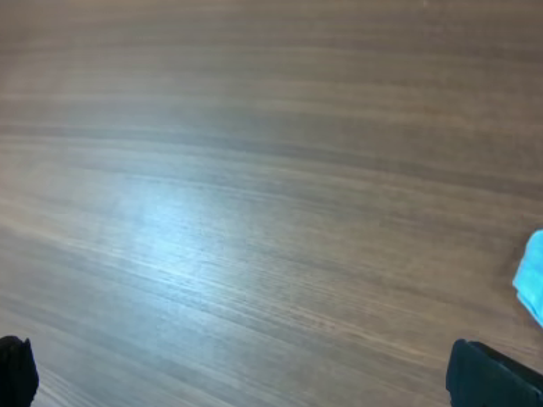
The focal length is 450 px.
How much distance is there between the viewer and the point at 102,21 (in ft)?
2.07

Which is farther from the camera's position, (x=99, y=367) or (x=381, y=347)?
(x=99, y=367)

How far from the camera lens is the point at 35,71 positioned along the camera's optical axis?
639 mm

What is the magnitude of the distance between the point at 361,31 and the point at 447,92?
0.391 ft

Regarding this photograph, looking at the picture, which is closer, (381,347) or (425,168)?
(381,347)

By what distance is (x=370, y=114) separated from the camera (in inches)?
17.44

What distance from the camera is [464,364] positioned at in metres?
0.09

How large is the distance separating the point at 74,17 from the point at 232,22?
0.926 feet

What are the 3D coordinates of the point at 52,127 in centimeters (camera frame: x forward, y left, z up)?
(58.0, 29.3, 10.2)

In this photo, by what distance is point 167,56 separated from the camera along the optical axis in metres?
0.56

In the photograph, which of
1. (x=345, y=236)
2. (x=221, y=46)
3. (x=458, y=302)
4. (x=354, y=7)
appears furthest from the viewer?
(x=221, y=46)

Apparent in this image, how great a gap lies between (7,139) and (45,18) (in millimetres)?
221

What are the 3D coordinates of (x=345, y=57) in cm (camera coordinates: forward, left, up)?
(47.6, -7.7, 15.3)

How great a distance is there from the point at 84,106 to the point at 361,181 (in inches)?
14.96

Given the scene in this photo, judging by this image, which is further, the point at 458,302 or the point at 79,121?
the point at 79,121

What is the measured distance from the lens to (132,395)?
1.337 feet

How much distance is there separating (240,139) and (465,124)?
0.709ft

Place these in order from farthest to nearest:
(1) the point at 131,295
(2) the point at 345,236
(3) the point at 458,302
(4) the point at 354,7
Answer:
(4) the point at 354,7 > (1) the point at 131,295 > (2) the point at 345,236 > (3) the point at 458,302

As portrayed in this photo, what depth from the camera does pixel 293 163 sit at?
0.45 metres

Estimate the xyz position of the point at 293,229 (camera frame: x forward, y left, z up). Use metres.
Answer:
(0.421, -0.020, -0.024)

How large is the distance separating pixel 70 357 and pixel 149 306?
0.10 meters

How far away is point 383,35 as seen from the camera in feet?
1.55

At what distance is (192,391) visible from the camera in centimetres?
39.3
